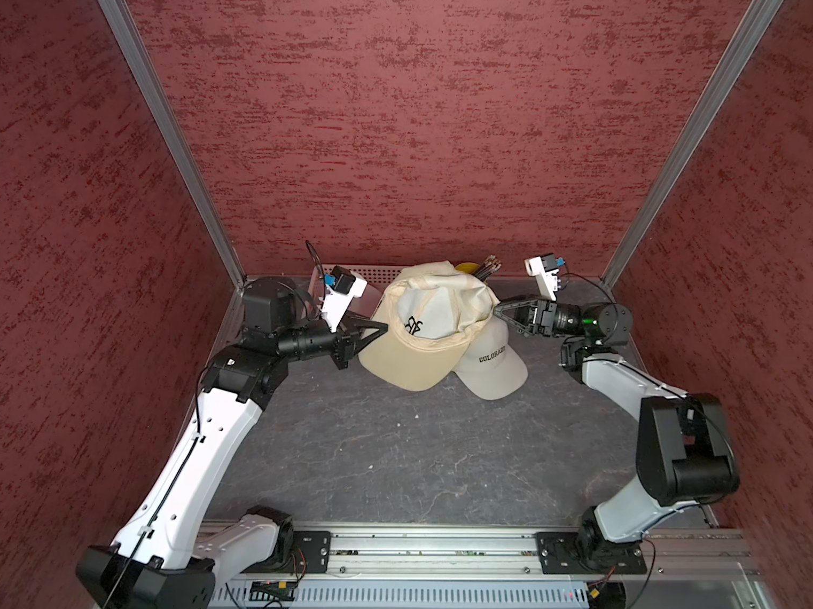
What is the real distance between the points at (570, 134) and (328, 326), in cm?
74.4
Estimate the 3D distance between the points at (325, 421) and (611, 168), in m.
0.95
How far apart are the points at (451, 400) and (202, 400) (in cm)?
63.1
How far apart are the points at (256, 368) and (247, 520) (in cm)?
31.4
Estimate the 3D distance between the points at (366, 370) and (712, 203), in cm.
84.5
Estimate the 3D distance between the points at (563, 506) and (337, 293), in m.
0.67
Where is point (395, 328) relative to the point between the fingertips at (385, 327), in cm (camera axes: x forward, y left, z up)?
1.6, -1.7, -0.2
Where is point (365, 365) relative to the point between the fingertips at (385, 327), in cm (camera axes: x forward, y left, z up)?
2.0, 3.7, -6.8
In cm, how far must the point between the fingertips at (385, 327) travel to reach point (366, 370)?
9.1
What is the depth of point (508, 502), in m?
0.82
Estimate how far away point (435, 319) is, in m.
0.73
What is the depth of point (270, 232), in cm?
113.9
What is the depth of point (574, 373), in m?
0.70
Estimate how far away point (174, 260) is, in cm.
93.3
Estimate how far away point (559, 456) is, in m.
0.88
